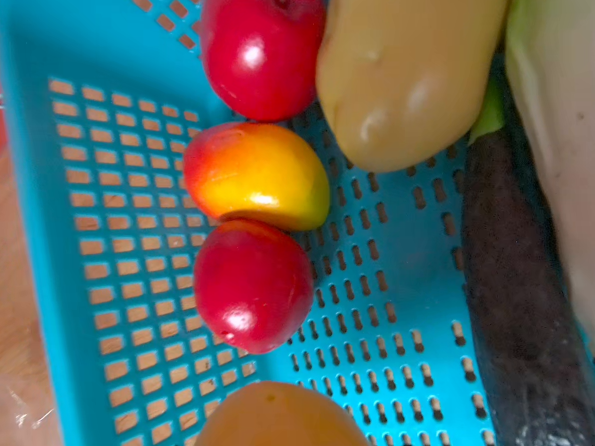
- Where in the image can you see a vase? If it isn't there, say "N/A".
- N/A
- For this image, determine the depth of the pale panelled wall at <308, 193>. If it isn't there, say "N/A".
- N/A
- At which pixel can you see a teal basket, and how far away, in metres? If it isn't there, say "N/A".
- <26, 215>, 0.145 metres
